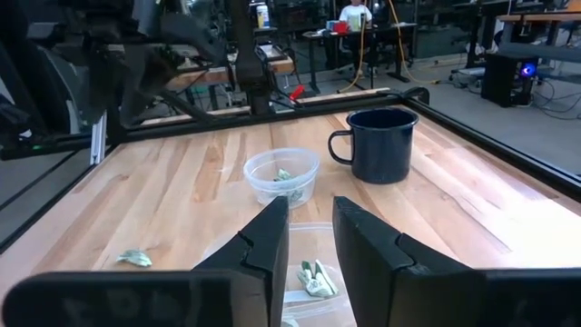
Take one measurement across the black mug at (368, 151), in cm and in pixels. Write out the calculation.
Actual span ≈ 12.1 cm
Endpoints: (364, 181), (376, 108)
Span in pixels = sqrt((376 - 364)^2 + (181 - 108)^2) = 74 px
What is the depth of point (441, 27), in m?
4.140
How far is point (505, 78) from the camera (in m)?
2.840
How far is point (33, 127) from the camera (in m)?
0.756
